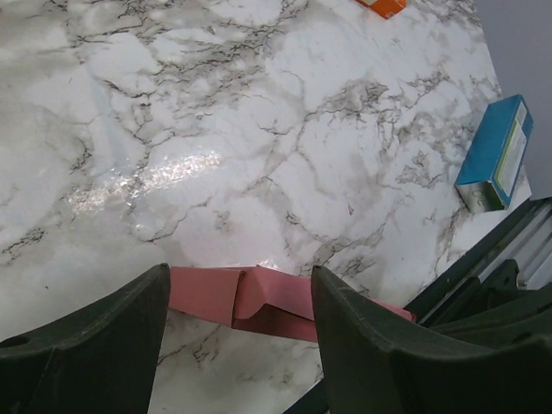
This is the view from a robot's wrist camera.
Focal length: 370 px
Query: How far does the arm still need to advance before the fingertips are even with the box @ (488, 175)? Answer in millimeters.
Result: 227
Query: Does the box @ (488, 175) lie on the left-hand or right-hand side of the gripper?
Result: right
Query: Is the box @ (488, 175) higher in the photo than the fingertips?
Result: yes
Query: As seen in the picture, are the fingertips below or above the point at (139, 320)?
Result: above
